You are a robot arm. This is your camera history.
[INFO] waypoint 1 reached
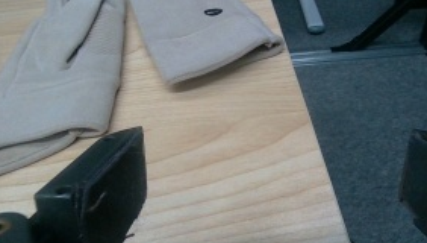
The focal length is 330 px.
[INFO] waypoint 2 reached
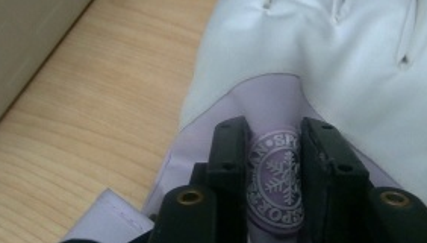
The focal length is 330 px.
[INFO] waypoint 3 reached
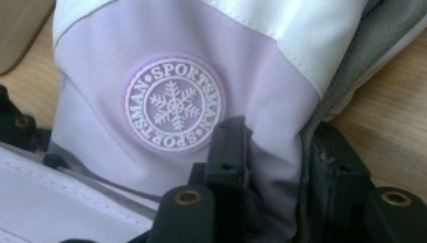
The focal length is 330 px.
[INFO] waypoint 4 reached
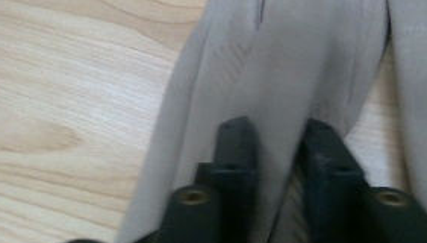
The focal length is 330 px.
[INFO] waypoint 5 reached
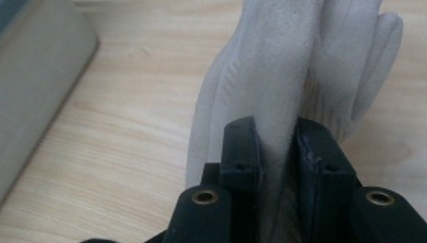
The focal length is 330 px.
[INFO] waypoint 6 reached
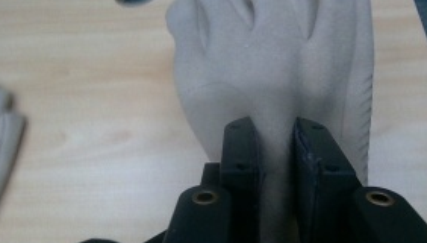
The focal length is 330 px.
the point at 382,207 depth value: 0.064 metres
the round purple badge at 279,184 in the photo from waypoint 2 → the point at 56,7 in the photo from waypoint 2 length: 0.209 metres
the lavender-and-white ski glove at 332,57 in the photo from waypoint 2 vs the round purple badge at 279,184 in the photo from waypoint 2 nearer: The round purple badge
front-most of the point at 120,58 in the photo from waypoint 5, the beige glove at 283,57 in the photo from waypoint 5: The beige glove at 283,57 in the photo from waypoint 5
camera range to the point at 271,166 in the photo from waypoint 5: 0.093 metres
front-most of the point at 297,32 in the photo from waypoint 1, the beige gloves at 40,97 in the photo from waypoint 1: The beige gloves at 40,97 in the photo from waypoint 1
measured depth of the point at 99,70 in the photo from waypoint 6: 0.285 metres
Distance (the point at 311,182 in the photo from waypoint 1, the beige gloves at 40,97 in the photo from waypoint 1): 0.178 metres
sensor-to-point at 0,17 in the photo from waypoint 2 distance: 0.203 metres
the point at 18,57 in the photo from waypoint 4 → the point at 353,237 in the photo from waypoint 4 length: 0.142 metres
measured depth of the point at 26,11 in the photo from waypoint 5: 0.248 metres
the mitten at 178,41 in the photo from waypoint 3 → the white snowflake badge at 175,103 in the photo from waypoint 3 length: 0.016 metres
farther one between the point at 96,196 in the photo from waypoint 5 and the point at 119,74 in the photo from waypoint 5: The point at 119,74 in the photo from waypoint 5
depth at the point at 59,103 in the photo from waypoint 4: 0.132 metres
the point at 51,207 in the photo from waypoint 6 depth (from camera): 0.225 metres
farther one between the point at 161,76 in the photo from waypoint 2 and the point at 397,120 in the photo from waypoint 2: The point at 161,76 in the photo from waypoint 2
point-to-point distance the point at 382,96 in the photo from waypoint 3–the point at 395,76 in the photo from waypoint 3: 0.009 metres
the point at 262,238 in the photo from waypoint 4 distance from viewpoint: 0.082 metres
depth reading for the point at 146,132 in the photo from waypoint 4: 0.121 metres
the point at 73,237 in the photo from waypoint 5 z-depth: 0.219 metres
